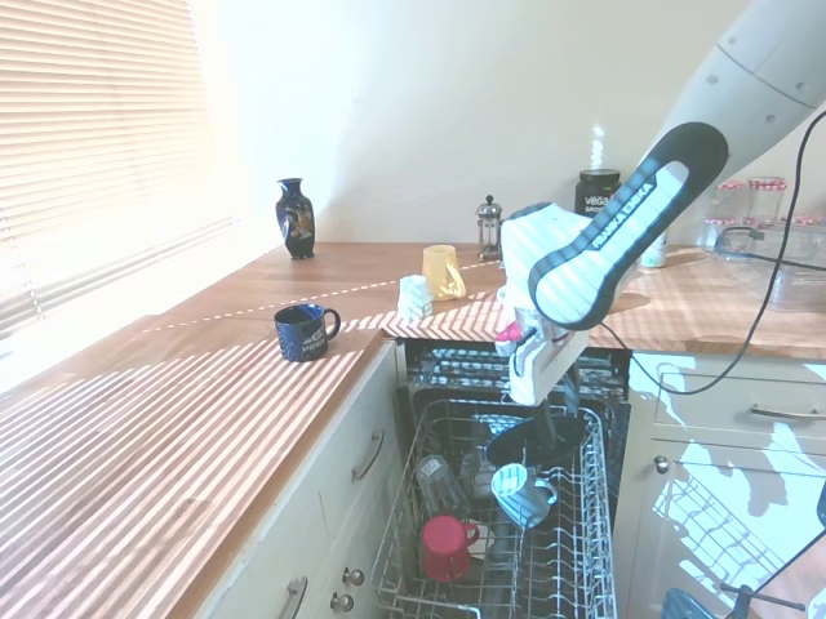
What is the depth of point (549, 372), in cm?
72.7
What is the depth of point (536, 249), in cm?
67.2
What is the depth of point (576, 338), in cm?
79.0
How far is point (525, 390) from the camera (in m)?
0.697
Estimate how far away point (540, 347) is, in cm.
70.5
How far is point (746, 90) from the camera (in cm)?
45.8
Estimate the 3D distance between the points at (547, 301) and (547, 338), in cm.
15.0
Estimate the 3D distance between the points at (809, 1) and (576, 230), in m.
0.301
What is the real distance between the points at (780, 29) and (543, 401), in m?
0.492
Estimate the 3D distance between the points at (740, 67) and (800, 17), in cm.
5.1
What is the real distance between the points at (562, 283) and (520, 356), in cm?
15.7
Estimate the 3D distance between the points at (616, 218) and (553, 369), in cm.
27.7
